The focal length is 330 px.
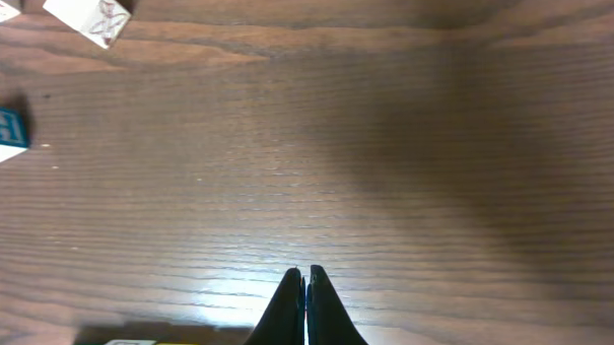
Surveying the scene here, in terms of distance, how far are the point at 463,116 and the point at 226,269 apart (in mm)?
173

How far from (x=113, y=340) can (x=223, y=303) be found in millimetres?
79

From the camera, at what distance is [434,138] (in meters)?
0.201

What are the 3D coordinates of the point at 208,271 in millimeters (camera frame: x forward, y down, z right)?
(207, 63, -63)

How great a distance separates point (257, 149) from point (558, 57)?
190mm

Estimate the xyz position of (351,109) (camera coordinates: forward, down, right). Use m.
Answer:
(0.207, -0.040, 0.028)

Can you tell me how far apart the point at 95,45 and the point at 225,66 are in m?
0.098

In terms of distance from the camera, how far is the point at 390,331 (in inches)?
7.63

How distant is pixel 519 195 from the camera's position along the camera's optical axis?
193 mm

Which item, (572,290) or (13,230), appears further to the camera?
(13,230)

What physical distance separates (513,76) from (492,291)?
0.420 ft

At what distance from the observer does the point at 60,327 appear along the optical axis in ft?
0.699

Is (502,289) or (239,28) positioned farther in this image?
(239,28)

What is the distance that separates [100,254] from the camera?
0.215 metres

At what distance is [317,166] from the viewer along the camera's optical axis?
206mm

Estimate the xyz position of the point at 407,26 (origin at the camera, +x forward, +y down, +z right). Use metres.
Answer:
(0.208, -0.092, 0.063)

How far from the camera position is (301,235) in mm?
203

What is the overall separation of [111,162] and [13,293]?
0.368 feet

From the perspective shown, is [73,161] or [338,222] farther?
[73,161]

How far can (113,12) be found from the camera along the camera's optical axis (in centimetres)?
21.3

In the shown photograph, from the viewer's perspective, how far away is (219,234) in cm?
20.8
